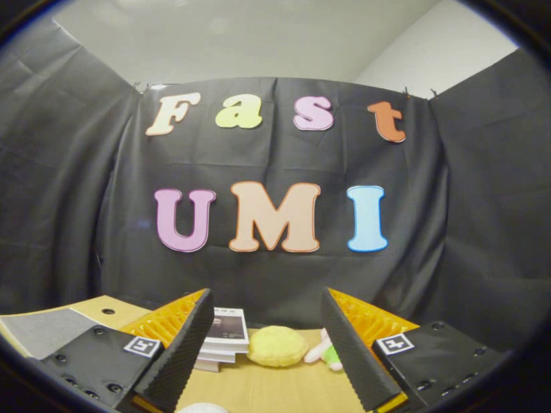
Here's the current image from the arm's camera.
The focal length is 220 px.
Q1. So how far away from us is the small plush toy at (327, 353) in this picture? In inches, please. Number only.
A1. 16.7

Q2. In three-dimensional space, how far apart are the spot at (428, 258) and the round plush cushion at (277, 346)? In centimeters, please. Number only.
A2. 78.7

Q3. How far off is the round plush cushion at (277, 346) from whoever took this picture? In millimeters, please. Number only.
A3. 433

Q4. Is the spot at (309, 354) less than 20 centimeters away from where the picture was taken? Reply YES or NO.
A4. NO

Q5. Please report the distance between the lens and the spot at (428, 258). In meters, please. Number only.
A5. 0.786

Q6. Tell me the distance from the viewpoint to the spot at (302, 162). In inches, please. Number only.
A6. 37.4

